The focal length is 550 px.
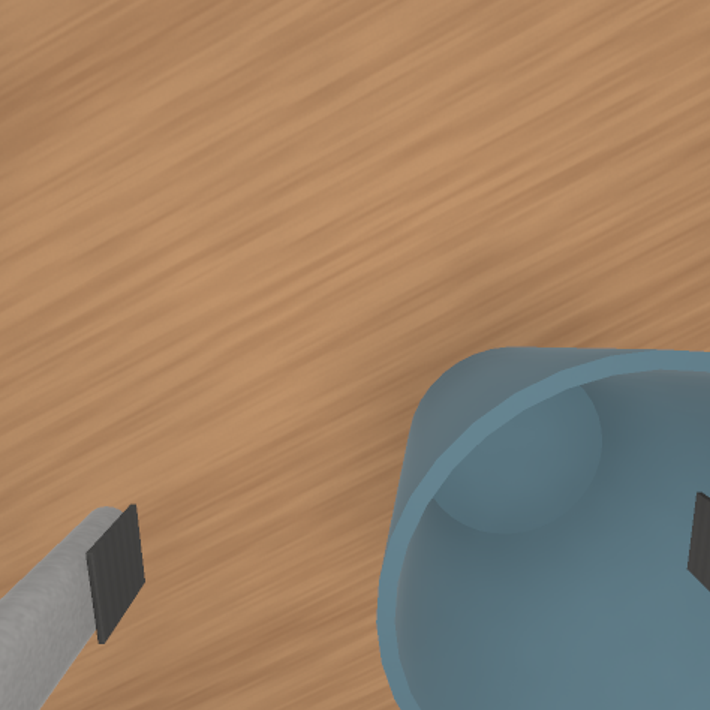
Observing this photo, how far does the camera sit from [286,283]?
15.3 cm

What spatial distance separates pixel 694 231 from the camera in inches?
5.95

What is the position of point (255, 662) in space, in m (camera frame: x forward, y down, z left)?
(0.176, 0.100, 0.032)

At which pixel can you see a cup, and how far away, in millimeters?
(586, 571), 142 millimeters

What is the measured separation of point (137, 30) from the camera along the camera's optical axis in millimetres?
142

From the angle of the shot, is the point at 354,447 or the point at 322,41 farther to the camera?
the point at 354,447

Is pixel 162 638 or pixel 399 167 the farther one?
pixel 162 638

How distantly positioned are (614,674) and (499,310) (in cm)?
9.3

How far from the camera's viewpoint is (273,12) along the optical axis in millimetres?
141

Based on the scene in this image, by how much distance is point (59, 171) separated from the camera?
14.8cm

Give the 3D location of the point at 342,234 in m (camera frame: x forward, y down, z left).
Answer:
(0.151, -0.033, 0.003)

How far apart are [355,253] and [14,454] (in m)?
0.12

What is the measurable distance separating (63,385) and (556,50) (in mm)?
162

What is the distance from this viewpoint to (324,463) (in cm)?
16.3

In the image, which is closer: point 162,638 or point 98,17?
point 98,17

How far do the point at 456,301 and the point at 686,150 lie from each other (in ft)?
0.24

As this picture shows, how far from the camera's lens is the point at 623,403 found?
13.9 centimetres

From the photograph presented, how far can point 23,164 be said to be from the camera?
0.15 m
